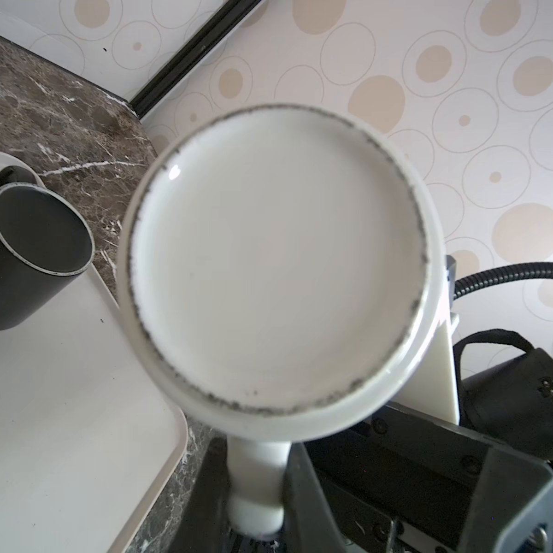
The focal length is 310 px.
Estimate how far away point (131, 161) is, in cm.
59.1
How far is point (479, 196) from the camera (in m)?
0.580
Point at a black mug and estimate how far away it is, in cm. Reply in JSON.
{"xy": [21, 250], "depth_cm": 22.1}
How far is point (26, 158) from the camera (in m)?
0.386
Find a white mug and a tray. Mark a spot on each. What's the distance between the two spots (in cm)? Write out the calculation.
White mug: pixel (233, 194), depth ≈ 6.6 cm
Tray: pixel (8, 440), depth ≈ 24.4 cm
Gap across the image ≈ 23.3 cm
Depth gap = 24.4 - 6.6 = 17.8 cm
Distance = √(gap across the image² + depth gap²) = √(23.3² + 17.8²) = 29.3 cm
